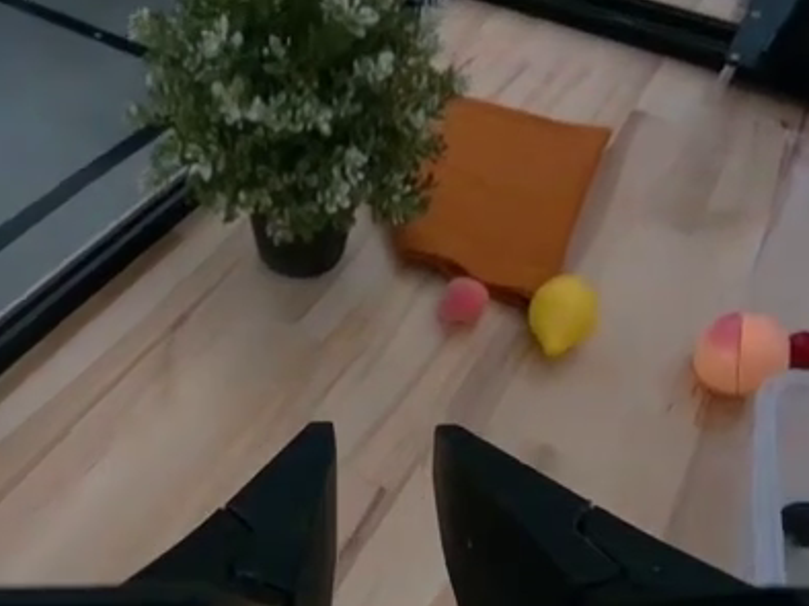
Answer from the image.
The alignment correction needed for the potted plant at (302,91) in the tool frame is 2.3 centimetres left and 6.3 centimetres up.
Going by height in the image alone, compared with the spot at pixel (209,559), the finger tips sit higher.
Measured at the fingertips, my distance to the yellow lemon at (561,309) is 34.6 centimetres.
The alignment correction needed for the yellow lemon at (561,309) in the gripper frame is 13.8 centimetres right and 6.6 centimetres down.
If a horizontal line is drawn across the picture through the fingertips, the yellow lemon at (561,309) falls above it.
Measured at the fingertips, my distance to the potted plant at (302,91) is 27.1 centimetres.
